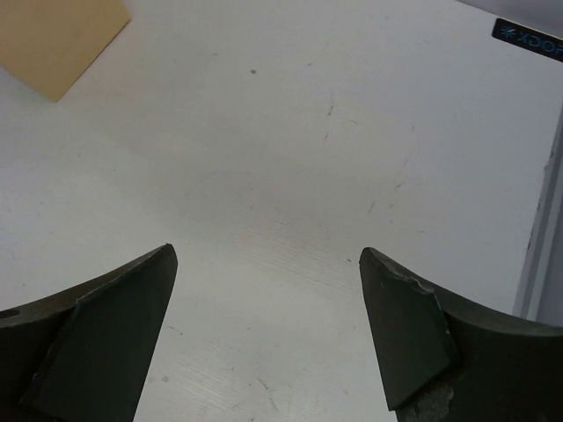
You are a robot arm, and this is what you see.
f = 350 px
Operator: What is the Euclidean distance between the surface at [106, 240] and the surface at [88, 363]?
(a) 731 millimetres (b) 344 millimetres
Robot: b
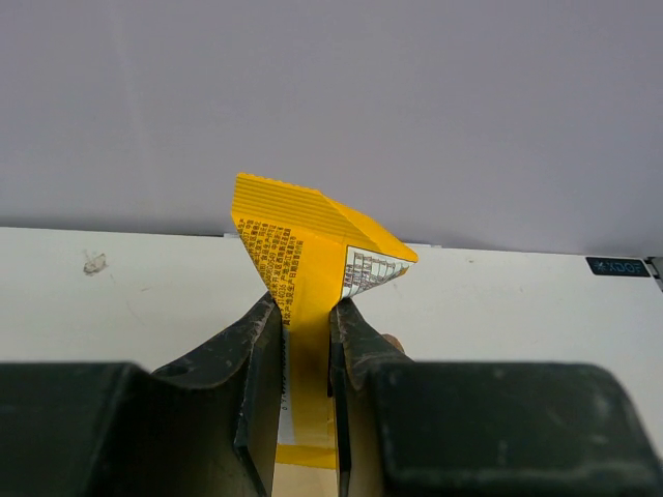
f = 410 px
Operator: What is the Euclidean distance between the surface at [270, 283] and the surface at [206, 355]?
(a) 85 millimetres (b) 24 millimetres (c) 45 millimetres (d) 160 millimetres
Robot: c
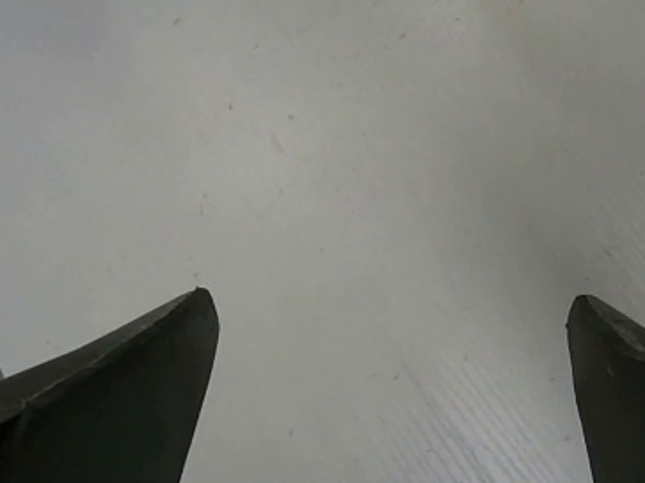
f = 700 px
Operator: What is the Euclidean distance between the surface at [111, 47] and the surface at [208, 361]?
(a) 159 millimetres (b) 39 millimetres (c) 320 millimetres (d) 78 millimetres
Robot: c
